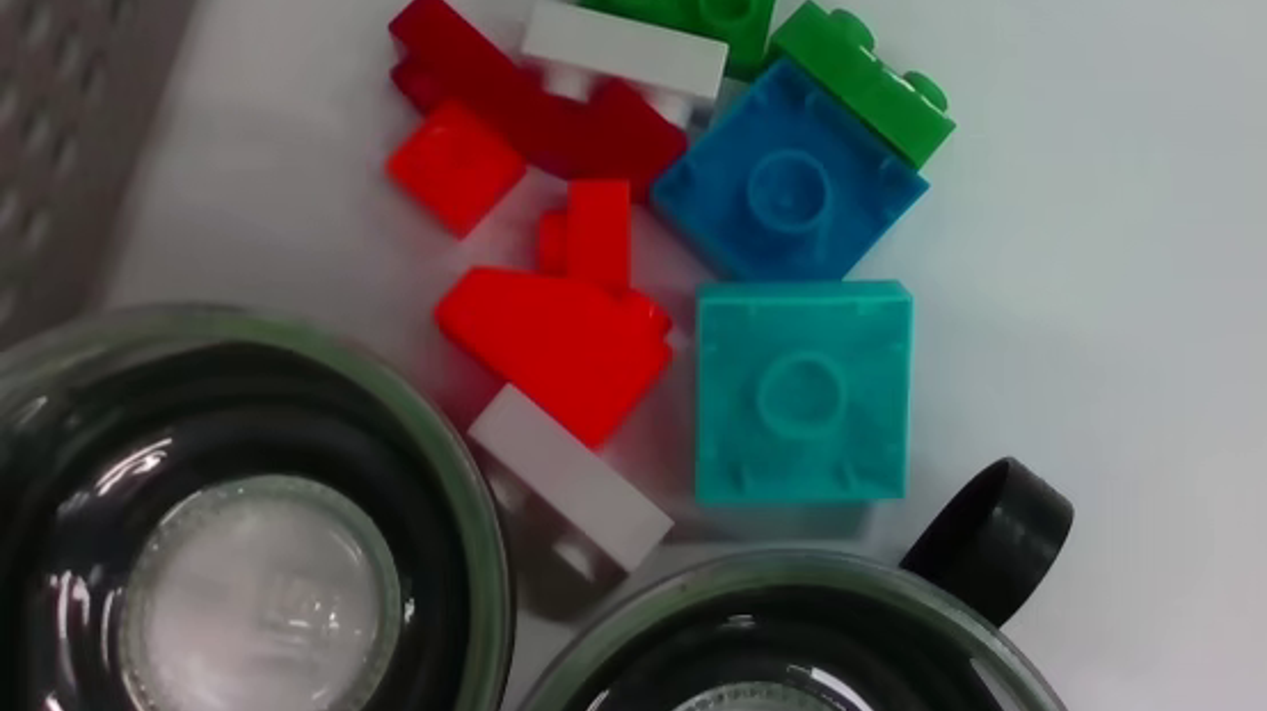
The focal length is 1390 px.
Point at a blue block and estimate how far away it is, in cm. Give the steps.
Pixel: (785, 193)
Opposite edges: (712, 266), (856, 122)
Apparent size = sqrt((856 - 712)**2 + (266 - 122)**2) = 204 px
True size ~ 3.3 cm
Depth = focal length * true size / apparent size = 1390 * 3.3 / 204 = 22.5 cm
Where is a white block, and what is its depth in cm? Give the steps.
Pixel: (566, 476)
Opposite edges: (487, 410), (651, 549)
Apparent size = sqrt((651 - 487)**2 + (549 - 410)**2) = 215 px
True size ~ 3.1 cm
Depth = focal length * true size / apparent size = 1390 * 3.1 / 215 = 20.0 cm
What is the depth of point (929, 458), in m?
0.219
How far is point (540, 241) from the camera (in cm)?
21.5
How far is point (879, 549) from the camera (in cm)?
21.6
